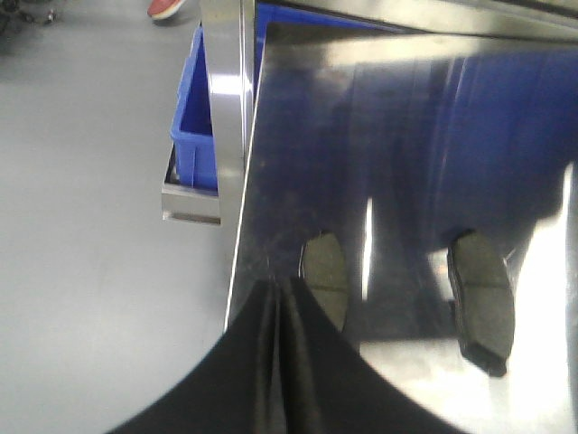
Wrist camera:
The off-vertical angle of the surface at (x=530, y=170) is 90 degrees.
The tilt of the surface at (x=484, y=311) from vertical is 85 degrees.
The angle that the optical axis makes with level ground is 54 degrees.
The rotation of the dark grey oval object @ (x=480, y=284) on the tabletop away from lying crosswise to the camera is 84 degrees.
